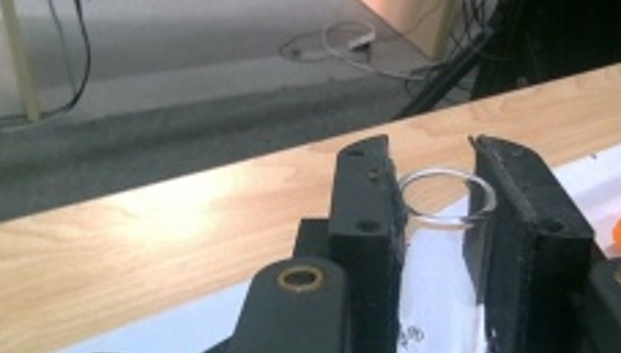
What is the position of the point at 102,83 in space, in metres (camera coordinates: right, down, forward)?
(-0.543, -0.246, 1.635)

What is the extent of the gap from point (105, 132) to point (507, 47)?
98.3cm

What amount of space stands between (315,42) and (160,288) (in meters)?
1.70

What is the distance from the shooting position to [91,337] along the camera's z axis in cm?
26.8

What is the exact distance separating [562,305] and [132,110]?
155.8 cm

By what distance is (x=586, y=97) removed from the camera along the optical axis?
473mm

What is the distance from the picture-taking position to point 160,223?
1.064 feet

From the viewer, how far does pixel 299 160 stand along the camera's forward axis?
0.38 metres

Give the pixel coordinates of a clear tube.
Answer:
(436, 305)

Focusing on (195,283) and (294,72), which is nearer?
(195,283)

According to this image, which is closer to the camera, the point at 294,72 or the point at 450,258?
the point at 450,258

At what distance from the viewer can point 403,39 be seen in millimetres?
1954

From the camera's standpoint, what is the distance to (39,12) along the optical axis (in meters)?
1.67

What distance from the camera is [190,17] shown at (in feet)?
6.48

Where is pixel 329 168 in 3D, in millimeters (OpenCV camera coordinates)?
(13, -5, 373)

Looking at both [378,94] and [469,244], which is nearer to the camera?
[469,244]

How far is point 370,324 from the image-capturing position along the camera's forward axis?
0.279ft

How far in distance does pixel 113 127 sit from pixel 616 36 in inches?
46.64
